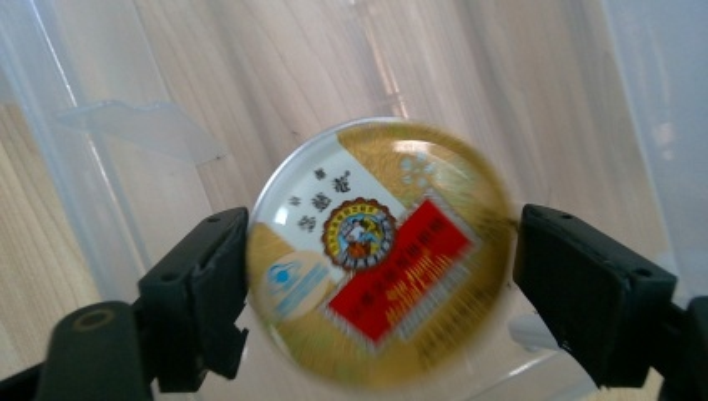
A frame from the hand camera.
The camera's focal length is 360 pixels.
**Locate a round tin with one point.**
(379, 251)

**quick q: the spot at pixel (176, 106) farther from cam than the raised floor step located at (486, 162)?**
no raised floor step in this image

